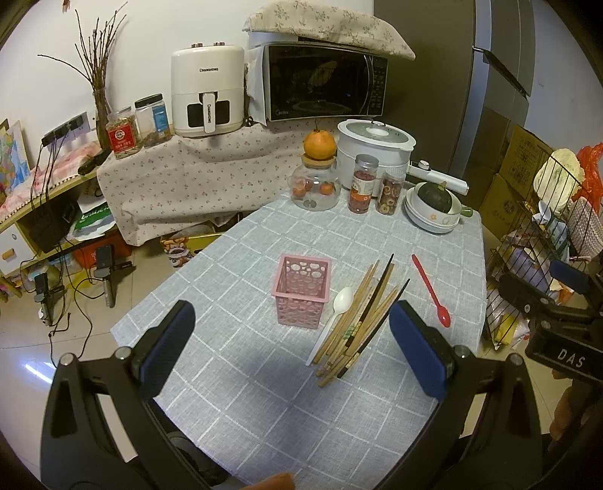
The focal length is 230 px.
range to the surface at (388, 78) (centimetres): 79.5
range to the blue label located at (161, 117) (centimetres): 54.8
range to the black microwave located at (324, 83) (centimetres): 59.3
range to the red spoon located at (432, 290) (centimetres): 41.0
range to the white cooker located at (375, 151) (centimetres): 53.2
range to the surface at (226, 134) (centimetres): 64.7
